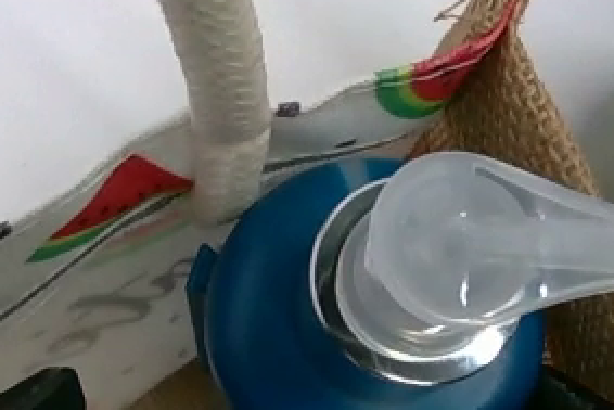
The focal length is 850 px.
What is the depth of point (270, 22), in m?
0.296
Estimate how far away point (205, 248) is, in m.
0.158
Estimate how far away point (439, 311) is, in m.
0.091
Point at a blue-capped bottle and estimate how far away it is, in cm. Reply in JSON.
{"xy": [367, 317], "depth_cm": 9.9}
